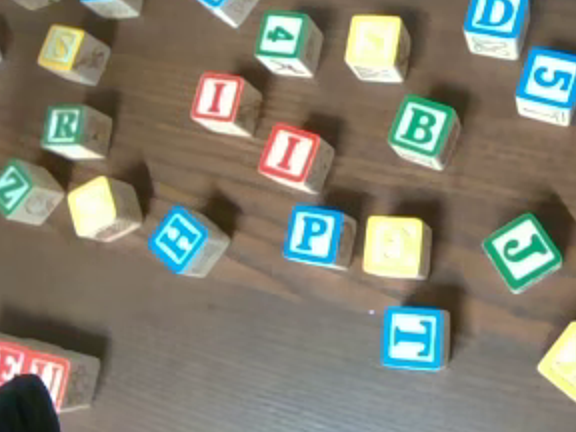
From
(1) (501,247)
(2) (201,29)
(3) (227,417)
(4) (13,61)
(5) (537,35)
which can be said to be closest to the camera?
(1) (501,247)

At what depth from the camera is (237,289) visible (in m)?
0.41

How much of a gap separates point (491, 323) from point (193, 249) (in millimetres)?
174

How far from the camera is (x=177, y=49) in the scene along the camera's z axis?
45.5cm

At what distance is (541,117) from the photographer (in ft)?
1.13

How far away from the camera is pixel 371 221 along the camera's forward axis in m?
0.35

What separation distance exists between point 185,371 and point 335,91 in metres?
0.20

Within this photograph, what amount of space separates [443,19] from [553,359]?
0.21 meters

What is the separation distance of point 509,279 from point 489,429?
0.08 metres

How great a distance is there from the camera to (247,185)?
417 mm

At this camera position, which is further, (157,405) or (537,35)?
(157,405)

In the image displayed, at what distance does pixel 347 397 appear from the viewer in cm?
36.9

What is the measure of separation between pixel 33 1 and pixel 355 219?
1.008 feet

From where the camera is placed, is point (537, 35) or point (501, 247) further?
point (537, 35)

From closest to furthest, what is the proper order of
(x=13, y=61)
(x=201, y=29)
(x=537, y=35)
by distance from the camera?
(x=537, y=35) < (x=201, y=29) < (x=13, y=61)

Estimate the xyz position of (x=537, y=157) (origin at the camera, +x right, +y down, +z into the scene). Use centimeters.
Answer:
(14.0, -3.3, 34.9)

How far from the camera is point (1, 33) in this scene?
20.55 inches

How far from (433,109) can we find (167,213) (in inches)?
7.45

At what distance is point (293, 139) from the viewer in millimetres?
376

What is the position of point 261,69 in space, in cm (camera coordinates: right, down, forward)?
(-1.7, -9.7, 42.7)

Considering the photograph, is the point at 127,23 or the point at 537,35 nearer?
the point at 537,35

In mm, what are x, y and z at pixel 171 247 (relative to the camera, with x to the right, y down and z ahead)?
(-67, 18, 395)

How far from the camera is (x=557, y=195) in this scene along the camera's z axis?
34.2 centimetres
